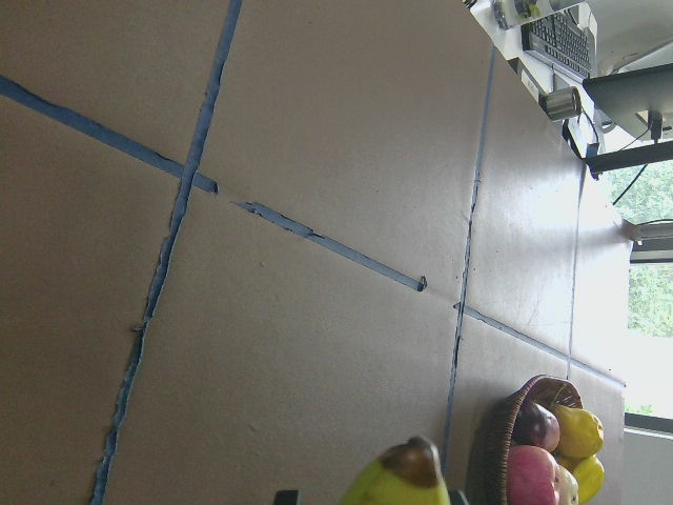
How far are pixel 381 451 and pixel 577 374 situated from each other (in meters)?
0.592

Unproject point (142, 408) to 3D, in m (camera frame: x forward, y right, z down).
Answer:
(0.311, -0.124, 0.098)

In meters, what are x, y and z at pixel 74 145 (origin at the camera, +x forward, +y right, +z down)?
(0.289, -0.156, -0.065)

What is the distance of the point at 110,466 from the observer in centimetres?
29.5

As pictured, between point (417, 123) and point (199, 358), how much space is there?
0.365m

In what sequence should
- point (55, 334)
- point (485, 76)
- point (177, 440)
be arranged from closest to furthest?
point (55, 334), point (177, 440), point (485, 76)

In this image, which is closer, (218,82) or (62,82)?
(62,82)

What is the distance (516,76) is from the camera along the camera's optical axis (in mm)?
776

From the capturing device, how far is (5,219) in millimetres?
262

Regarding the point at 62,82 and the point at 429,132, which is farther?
the point at 429,132

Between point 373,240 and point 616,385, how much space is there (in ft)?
2.970

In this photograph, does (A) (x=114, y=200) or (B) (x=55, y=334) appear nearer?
(B) (x=55, y=334)

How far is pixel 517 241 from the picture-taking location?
744 mm

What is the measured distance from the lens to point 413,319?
1.754ft

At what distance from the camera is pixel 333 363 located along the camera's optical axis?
441 mm

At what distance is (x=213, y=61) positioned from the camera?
0.364 m

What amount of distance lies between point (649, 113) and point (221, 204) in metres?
1.013

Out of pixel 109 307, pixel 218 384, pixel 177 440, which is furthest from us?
pixel 218 384

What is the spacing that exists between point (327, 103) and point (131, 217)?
0.715 feet

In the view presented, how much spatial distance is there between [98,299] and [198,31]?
0.666 feet

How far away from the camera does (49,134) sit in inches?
11.02

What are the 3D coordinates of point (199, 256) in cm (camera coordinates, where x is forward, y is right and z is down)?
(34.6, -9.7, 0.1)

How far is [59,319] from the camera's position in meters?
0.279
